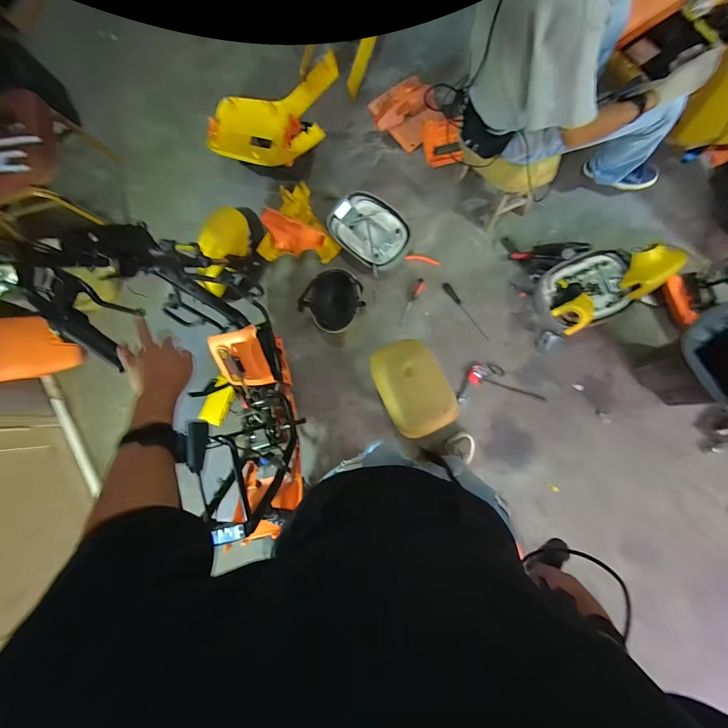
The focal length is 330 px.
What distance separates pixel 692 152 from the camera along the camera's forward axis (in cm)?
116.8

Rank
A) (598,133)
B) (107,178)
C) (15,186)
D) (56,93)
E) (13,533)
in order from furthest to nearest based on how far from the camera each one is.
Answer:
(56,93) → (107,178) → (15,186) → (13,533) → (598,133)

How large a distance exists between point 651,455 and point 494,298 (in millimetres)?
844

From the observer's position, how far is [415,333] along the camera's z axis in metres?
1.417

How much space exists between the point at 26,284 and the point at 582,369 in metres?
1.638

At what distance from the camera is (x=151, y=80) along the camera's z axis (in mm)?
1773

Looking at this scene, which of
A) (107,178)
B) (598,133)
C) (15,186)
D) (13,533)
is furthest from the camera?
(107,178)

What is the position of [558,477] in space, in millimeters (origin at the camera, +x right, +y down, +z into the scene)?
(766, 447, 1315)

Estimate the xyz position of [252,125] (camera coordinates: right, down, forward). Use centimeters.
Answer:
(-50.3, -107.8, 151.4)

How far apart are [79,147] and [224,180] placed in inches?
25.05

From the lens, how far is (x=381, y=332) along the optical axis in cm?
139.6

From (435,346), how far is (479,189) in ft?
2.354

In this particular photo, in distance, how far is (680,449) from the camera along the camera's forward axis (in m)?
1.279

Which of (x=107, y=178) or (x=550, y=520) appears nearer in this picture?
(x=550, y=520)

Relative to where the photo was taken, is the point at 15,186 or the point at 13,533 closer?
the point at 13,533

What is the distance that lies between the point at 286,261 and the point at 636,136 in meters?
1.307

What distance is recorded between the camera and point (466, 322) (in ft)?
4.648

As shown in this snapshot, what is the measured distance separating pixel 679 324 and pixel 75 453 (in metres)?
2.566

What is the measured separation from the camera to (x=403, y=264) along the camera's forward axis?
1.475 m

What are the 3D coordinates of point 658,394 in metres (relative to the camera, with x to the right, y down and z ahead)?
(1.083, 0.113, 1.231)

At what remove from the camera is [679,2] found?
1229 mm

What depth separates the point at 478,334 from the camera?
140.1 cm

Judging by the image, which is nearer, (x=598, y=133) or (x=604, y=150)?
(x=598, y=133)
